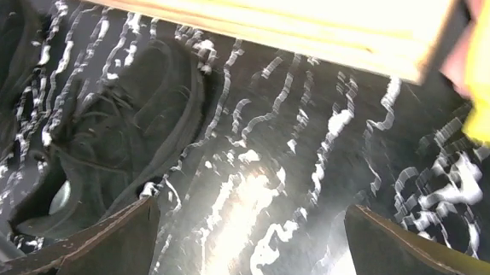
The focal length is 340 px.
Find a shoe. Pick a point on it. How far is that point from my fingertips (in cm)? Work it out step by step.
Where the fingertips would meet: at (248, 211), depth ≈ 14.9 cm
Shoe: at (131, 134), depth ≈ 35.3 cm
Forward = object depth − fingertip depth = 35.3 − 14.9 = 20.4 cm
Right of the fingertips ≈ -12.7 cm
Down from the fingertips ≈ -5.4 cm
Distance = √(forward² + right² + down²) = √(20.4² + (-12.7)² + (-5.4)²) = 24.6 cm
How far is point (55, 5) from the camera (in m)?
0.529
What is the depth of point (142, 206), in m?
0.137
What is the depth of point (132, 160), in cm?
36.0
